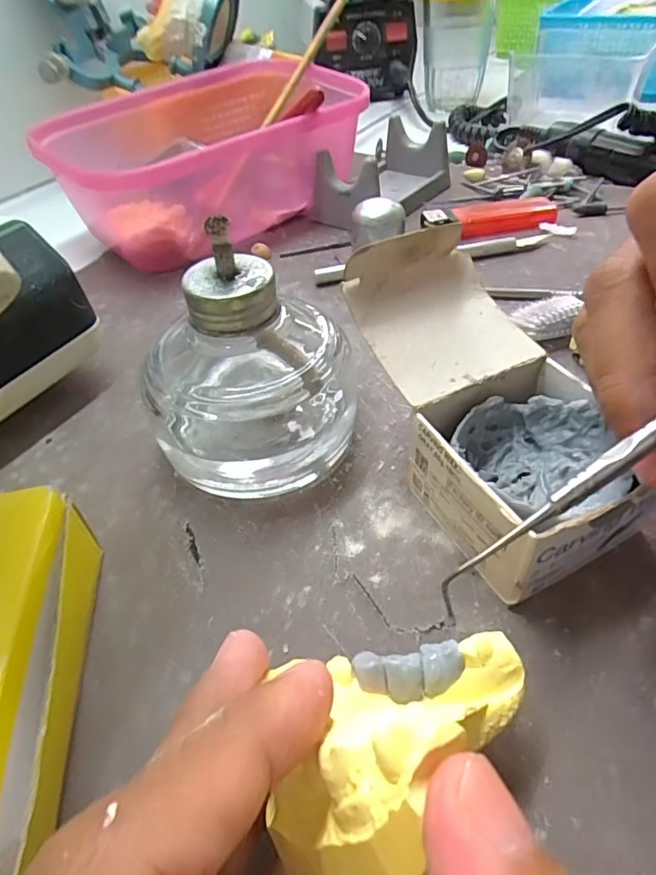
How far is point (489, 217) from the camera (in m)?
0.31
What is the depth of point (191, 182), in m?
0.31
